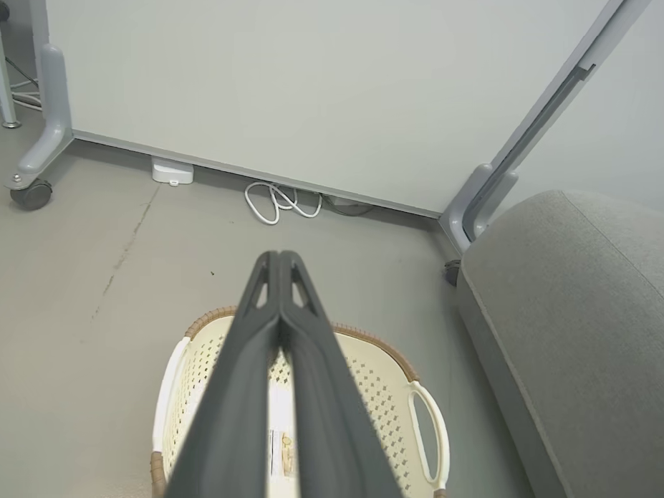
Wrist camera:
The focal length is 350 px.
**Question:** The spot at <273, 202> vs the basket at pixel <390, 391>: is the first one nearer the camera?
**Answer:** no

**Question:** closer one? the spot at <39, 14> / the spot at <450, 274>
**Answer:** the spot at <39, 14>

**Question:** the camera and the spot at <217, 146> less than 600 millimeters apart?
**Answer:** no

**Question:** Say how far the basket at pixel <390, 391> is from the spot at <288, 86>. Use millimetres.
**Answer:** 577 millimeters

